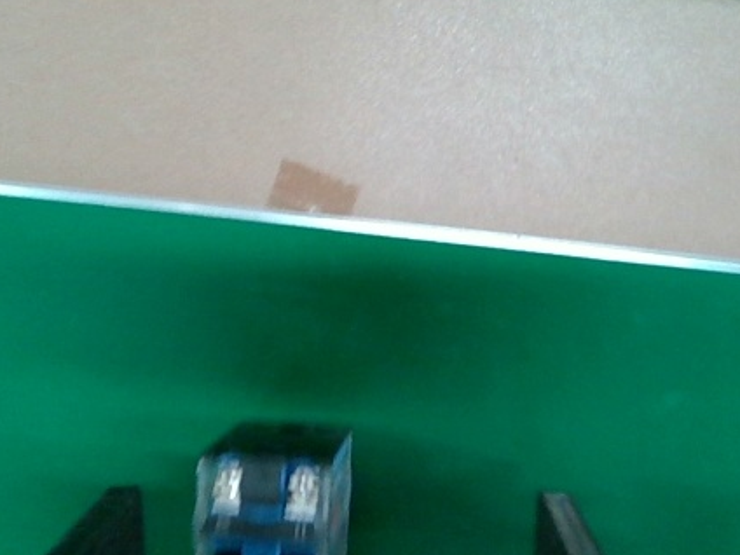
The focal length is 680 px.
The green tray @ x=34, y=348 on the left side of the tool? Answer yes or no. yes
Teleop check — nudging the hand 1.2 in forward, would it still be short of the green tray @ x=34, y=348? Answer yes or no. no
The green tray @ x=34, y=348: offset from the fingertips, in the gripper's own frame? left by 3.2 in, then up by 1.4 in, then forward by 0.6 in
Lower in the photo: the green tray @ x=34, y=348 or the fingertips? the fingertips
